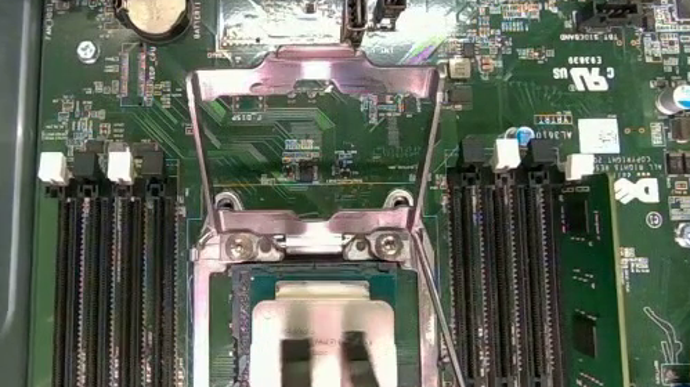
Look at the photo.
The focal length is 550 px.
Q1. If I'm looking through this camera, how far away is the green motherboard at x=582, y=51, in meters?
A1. 0.183 meters

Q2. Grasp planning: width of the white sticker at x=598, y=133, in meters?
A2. 0.013 meters

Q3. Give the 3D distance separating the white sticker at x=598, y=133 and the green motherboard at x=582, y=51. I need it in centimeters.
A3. 2.8 centimeters

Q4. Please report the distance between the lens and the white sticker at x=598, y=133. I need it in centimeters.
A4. 17.9 centimeters

